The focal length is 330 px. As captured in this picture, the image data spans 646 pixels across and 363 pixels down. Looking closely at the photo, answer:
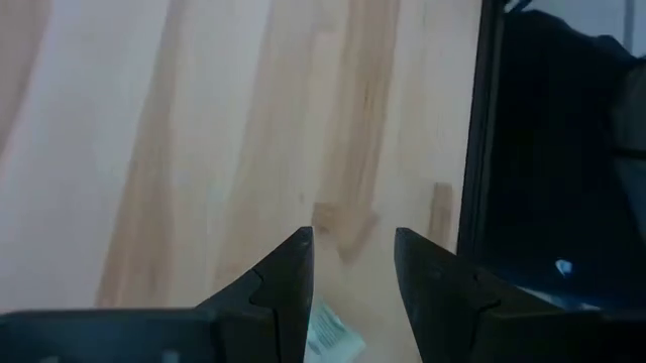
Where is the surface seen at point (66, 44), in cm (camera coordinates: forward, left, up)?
(14.2, 11.4, 6.1)

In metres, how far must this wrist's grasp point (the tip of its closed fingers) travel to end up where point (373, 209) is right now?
0.082

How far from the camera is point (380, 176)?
0.191m

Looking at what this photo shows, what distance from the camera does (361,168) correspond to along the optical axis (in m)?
0.188

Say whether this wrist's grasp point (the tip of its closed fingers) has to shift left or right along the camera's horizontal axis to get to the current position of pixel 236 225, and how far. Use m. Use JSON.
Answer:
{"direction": "left", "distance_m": 0.054}

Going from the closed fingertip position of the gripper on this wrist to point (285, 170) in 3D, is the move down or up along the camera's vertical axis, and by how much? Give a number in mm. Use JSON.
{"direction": "up", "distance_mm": 26}

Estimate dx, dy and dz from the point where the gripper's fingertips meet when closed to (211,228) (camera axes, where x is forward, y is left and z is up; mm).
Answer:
(49, 66, -2)

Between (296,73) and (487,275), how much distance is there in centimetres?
14.2

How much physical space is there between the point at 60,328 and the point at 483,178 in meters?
0.227

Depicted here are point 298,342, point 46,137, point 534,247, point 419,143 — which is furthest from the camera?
point 534,247

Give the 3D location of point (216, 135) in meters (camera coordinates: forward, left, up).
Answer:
(0.161, 0.054, 0.024)

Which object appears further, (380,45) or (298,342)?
(380,45)

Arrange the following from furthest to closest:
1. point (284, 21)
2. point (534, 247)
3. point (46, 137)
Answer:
point (534, 247) > point (284, 21) > point (46, 137)

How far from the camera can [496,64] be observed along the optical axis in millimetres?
226

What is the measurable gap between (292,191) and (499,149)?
0.148 m

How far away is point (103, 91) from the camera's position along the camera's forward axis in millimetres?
146

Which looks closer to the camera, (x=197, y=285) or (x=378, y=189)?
(x=197, y=285)

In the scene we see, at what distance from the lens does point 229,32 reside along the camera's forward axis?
16.6cm

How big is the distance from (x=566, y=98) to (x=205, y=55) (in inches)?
10.06

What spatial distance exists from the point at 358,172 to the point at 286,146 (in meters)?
0.044

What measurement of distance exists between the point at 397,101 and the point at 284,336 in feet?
0.539

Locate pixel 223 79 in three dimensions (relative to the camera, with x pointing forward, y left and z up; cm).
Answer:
(16.4, 5.1, 5.3)

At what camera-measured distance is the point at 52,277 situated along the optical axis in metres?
0.136

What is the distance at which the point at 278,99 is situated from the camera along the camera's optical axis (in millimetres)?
173

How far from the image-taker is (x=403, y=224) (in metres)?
0.195

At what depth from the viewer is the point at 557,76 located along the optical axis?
244 millimetres

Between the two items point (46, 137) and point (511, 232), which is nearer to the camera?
point (46, 137)
